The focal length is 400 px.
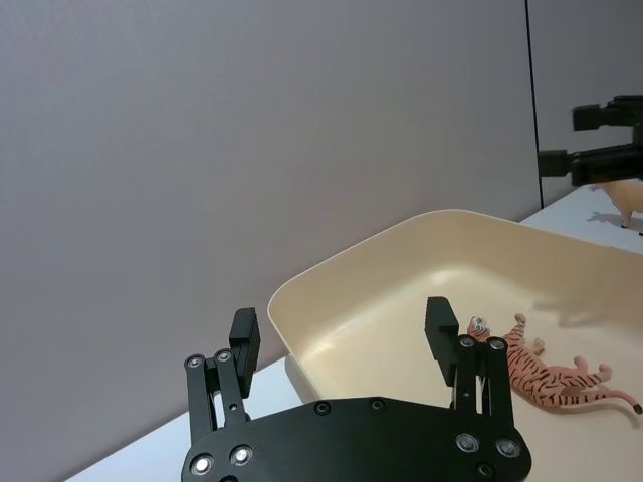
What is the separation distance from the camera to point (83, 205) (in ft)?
0.99

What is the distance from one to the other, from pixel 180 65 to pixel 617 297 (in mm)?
390

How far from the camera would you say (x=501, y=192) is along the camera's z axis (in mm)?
513

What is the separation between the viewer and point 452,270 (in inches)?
17.97

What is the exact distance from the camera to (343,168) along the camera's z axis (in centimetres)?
39.8

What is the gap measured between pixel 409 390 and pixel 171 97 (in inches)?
12.22

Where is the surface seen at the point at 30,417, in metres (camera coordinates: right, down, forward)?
(-0.243, 0.151, 0.325)

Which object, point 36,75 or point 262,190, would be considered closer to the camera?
point 36,75

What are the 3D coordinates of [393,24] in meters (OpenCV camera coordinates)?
(0.067, -0.203, 0.379)

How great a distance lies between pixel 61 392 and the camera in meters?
0.33

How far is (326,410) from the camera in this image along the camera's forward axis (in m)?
0.12

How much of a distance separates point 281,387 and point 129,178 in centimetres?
24.0

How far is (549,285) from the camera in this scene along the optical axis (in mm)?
363

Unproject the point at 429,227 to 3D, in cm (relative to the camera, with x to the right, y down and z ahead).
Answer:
(12.0, -0.9, 44.9)

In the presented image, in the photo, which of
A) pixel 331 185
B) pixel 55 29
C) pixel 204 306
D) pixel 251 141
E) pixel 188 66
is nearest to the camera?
pixel 55 29

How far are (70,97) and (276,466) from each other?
29.0 centimetres

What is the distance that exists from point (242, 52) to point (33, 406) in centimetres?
33.9

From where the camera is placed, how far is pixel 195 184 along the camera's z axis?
1.102ft

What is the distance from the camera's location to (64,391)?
0.33 m

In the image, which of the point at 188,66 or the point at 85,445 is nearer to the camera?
the point at 188,66

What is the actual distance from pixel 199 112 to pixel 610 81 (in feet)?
1.84

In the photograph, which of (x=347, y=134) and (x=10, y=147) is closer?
(x=10, y=147)

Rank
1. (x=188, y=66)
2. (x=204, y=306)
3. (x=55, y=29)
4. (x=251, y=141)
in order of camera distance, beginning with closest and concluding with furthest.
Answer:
(x=55, y=29) < (x=188, y=66) < (x=251, y=141) < (x=204, y=306)
